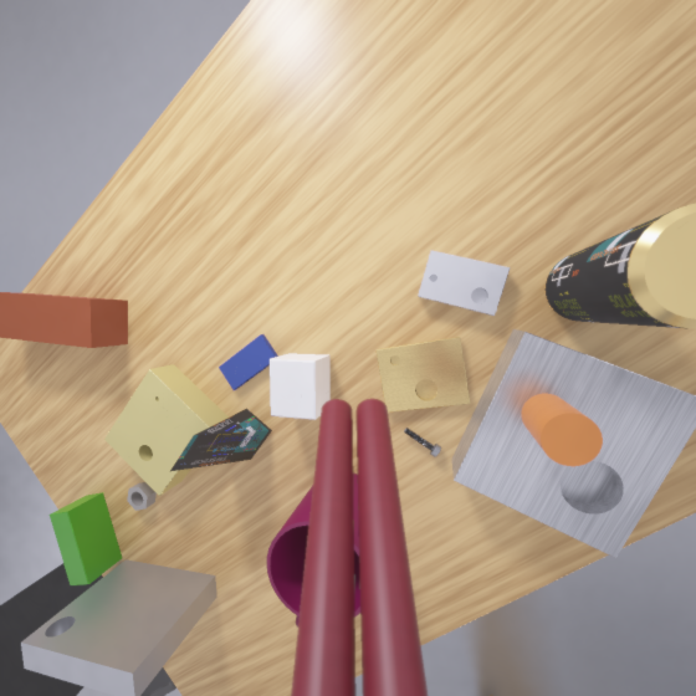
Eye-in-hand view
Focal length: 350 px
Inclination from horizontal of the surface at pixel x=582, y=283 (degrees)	90
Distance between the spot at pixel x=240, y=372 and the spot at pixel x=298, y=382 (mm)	85
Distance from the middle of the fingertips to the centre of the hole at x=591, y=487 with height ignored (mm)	160
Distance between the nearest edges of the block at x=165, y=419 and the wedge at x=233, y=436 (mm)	9
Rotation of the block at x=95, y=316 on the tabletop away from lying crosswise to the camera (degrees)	4
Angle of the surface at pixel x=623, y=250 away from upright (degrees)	0
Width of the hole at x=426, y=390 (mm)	19
